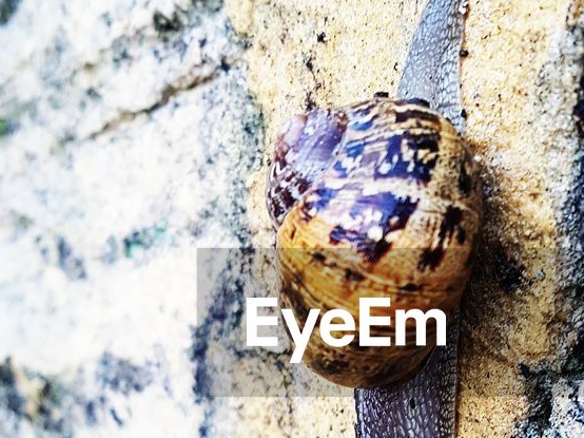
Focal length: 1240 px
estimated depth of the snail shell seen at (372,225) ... 0.130 m
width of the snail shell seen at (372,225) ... 0.022 m
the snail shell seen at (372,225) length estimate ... 0.031 m
